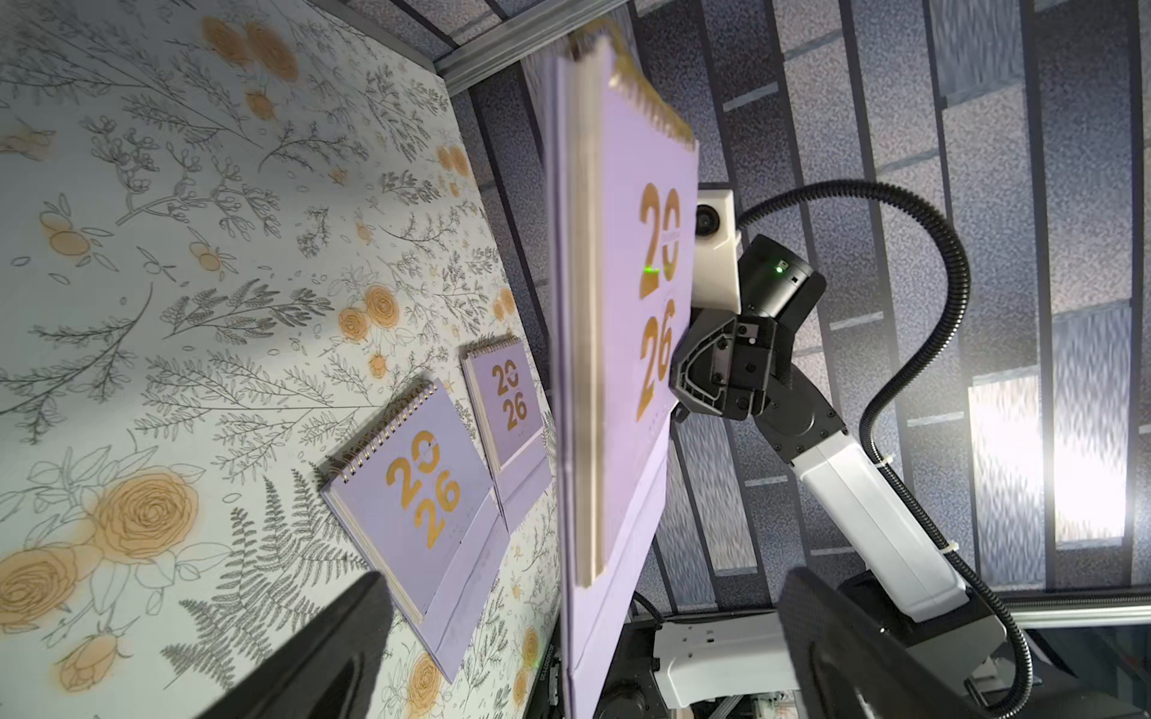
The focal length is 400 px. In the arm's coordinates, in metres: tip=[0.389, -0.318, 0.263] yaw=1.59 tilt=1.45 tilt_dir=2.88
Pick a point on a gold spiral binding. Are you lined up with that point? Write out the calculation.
Gold spiral binding: at (421, 395)
Going straight down, the gripper lands at: (46, 677)
Error right in the picture ~ 0.113 m
Error up in the picture ~ 0.224 m
Picture right, in the arm's axes = (cos(yaw), sin(yaw)) = (cos(1.59), sin(1.59)) = (-0.019, 1.000)
Picture up, in the arm's axes = (-sin(yaw), cos(yaw)) = (-1.000, -0.019)
Move = error right * picture right + error up * picture up = 0.113 * (-0.019, 1.000) + 0.224 * (-1.000, -0.019) = (-0.226, 0.109) m
New position = tip + move = (0.389, -0.318) + (-0.226, 0.109) = (0.163, -0.209) m
Distance to move = sqrt((-0.226)**2 + 0.109**2) = 0.251 m
Lined up (within 0.02 m)? 0.251 >= 0.02, so no
